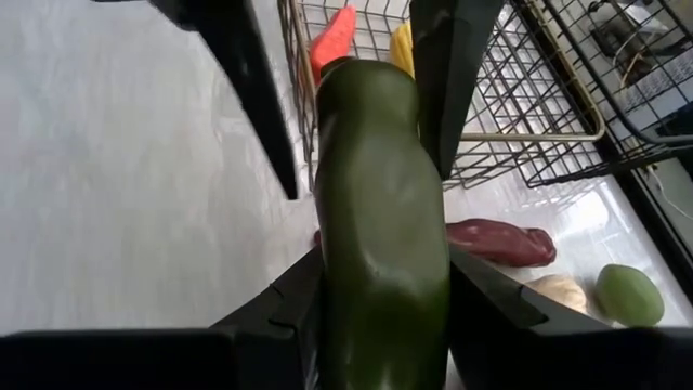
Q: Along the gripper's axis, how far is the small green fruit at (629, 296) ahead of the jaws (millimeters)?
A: 169 mm.
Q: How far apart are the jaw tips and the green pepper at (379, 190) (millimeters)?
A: 33 mm.
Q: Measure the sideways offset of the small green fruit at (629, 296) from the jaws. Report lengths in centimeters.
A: Right: 24.7 cm.
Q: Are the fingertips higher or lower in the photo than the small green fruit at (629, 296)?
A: Higher.
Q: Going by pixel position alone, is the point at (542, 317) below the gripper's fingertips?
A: Yes.
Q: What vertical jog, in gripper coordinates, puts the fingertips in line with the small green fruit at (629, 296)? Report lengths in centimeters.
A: Down: 14.0 cm.
